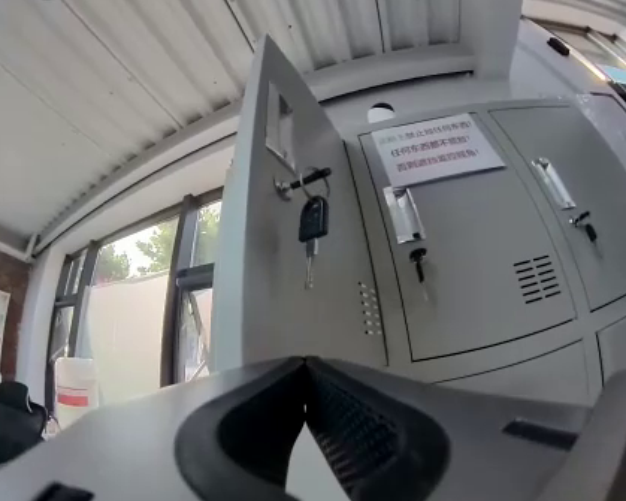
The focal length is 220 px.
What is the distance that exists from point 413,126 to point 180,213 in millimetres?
1673

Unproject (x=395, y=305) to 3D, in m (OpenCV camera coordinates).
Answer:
(0.115, 0.077, 0.302)

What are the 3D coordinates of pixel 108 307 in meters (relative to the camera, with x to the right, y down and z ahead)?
(-1.833, 0.519, 1.554)

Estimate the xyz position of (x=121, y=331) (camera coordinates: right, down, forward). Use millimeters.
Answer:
(-1523, 656, 1405)

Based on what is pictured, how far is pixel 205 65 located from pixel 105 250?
215.2cm

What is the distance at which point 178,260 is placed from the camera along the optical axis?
1378 millimetres

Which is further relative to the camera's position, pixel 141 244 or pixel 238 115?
pixel 141 244

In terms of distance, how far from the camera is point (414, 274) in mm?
310

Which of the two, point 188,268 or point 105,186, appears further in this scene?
point 105,186

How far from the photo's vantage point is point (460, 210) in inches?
12.70

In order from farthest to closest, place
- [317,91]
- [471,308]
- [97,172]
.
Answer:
[97,172] → [317,91] → [471,308]

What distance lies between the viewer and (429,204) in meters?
0.34

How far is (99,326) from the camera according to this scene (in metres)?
1.51

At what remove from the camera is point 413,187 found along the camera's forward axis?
36.1cm

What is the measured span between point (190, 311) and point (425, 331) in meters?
1.44

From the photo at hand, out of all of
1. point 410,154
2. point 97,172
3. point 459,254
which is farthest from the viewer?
point 97,172

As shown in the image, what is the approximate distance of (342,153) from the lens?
1.320 ft

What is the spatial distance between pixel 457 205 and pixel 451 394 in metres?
0.34

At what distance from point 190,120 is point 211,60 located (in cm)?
46.8

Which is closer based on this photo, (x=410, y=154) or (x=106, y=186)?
(x=410, y=154)

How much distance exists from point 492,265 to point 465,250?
0.04 metres

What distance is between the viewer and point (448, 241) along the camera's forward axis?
312mm

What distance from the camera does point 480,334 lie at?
254mm
